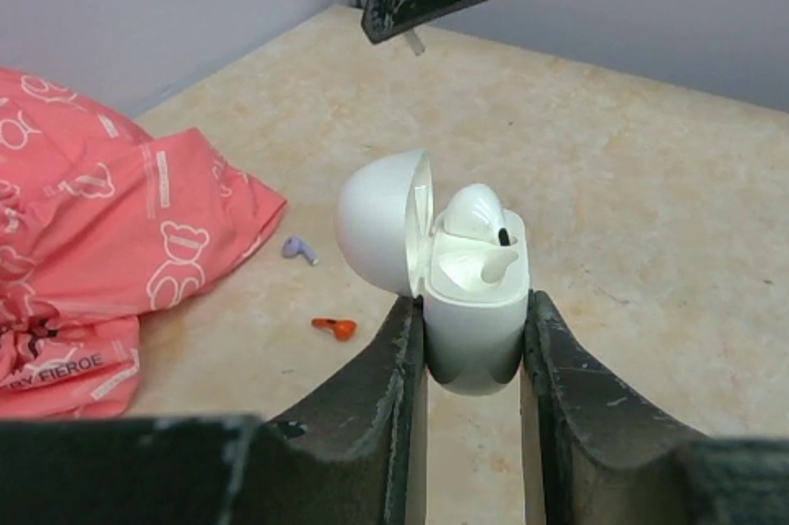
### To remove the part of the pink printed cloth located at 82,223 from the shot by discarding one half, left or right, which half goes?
left

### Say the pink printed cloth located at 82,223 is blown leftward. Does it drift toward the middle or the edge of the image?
the edge

